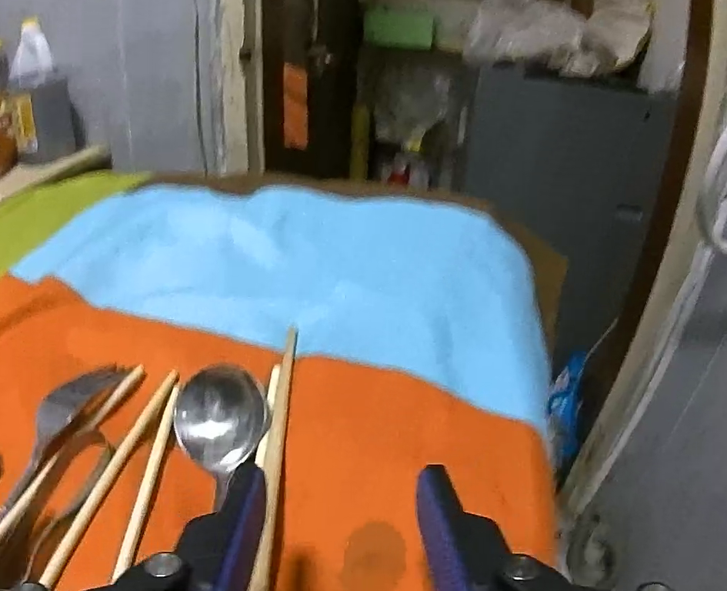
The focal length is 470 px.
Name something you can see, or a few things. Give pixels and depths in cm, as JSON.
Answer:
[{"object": "fork", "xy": [71, 410], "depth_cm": 17.6}]

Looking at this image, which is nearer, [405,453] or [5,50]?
[405,453]

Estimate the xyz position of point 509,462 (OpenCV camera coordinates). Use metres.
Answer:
(0.060, 0.066, 0.176)

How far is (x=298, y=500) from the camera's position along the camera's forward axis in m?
0.158

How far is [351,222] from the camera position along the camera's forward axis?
0.335 m

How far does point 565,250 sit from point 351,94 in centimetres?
83.6

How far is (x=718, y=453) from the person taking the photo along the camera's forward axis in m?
0.568

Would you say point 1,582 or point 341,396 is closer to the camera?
point 1,582

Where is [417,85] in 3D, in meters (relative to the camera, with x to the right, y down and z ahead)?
(0.213, -0.814, 1.691)

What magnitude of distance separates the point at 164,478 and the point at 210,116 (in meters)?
0.609

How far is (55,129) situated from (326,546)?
73.9 cm

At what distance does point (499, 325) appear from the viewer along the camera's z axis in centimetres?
24.9

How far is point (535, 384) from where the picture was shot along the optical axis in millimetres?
223

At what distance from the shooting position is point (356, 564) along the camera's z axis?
13.6 centimetres

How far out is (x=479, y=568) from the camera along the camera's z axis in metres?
0.076

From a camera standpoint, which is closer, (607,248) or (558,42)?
(558,42)

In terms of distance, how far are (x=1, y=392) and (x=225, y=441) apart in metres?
0.133

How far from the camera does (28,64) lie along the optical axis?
0.542m
